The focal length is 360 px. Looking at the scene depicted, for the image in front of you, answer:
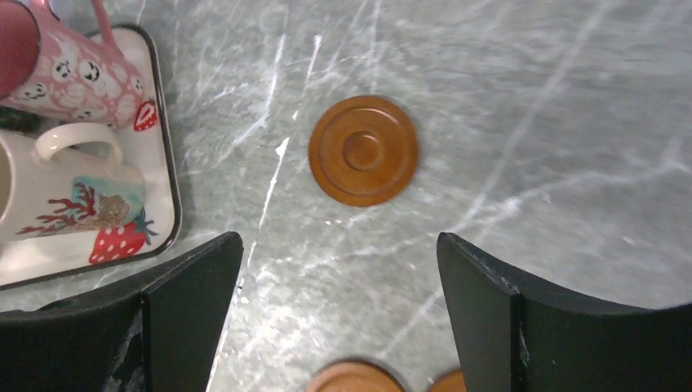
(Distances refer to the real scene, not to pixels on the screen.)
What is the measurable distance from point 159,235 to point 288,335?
177mm

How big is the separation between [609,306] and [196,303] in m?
0.107

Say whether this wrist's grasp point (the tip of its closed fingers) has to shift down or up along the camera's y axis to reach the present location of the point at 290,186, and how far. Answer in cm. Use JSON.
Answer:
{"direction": "up", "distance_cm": 2.7}

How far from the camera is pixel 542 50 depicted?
33.3 cm

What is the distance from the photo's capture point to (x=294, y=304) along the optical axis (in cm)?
36.1

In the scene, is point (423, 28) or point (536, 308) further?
point (423, 28)

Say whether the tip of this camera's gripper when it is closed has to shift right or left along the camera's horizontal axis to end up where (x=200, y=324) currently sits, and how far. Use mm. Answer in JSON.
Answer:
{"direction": "left", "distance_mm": 42}

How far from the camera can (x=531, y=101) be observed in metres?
0.332

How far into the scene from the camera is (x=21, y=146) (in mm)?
266

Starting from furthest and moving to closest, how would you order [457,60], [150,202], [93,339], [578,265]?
[150,202]
[457,60]
[578,265]
[93,339]

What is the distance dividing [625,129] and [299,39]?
326 millimetres

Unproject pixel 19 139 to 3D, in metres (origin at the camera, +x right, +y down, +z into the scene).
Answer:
(-0.255, -0.042, 0.268)

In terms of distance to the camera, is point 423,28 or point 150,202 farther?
point 150,202

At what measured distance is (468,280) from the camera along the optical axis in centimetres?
10.9

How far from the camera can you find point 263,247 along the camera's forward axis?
14.57 inches

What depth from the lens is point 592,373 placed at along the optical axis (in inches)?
2.26

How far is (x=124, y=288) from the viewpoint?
0.087 m

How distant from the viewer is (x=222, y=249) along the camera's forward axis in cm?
12.9

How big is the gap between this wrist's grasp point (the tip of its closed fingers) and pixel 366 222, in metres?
0.205

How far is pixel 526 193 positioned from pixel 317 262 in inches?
8.36

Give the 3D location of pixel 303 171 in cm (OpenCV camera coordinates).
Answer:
(-5.0, -2.3, 36.7)

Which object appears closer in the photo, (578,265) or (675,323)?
(675,323)

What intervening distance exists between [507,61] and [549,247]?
179 millimetres

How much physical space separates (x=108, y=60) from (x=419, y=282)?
37.9cm

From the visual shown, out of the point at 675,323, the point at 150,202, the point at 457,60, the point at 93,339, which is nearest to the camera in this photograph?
the point at 675,323

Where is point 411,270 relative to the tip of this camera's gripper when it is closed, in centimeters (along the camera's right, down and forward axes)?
(6.3, 5.5, 19.3)

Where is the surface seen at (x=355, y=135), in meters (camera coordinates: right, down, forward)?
(0.003, -0.058, 0.352)
